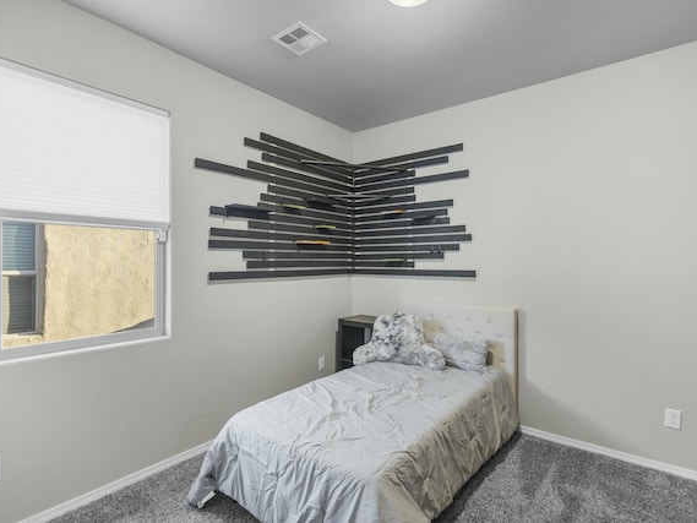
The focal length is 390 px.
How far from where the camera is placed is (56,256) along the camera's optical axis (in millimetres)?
2129

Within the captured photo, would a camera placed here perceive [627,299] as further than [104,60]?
Yes

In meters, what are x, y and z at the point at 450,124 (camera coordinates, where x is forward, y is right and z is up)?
(3.50, 0.90, 1.22)

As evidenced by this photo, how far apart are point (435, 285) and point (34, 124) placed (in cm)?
303

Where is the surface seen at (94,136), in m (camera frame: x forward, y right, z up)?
(2.21, -1.47, 0.72)

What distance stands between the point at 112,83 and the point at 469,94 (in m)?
2.62

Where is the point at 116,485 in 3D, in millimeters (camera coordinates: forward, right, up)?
(2259, -1369, -1324)

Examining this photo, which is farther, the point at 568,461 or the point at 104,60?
the point at 568,461

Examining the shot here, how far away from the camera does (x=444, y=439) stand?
2.09 metres

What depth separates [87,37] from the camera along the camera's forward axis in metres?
2.15

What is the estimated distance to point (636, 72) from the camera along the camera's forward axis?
2.73 metres

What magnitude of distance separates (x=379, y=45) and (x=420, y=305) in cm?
211

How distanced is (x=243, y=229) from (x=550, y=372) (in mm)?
2599

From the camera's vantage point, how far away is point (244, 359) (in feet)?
9.90

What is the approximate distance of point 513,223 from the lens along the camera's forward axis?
3186 mm

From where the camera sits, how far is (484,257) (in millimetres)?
3302

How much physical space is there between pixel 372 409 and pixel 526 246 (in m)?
1.81

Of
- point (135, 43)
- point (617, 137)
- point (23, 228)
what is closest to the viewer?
point (23, 228)

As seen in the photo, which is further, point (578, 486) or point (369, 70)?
point (369, 70)

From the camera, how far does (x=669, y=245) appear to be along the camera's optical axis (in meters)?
2.61

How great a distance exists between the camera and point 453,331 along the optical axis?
3341 mm

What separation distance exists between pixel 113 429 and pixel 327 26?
2699 millimetres

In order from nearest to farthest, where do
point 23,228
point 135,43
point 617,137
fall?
point 23,228 → point 135,43 → point 617,137
